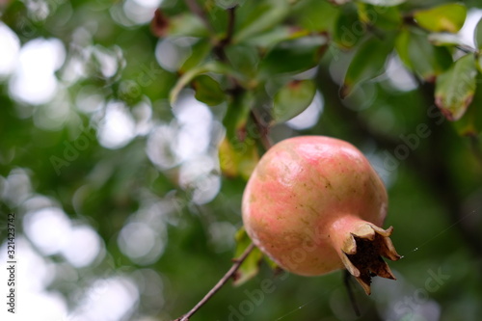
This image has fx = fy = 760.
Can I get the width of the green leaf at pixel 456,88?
0.023 m
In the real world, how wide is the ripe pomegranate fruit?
0.074 m
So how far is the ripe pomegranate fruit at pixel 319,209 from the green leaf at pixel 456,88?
0.118 m
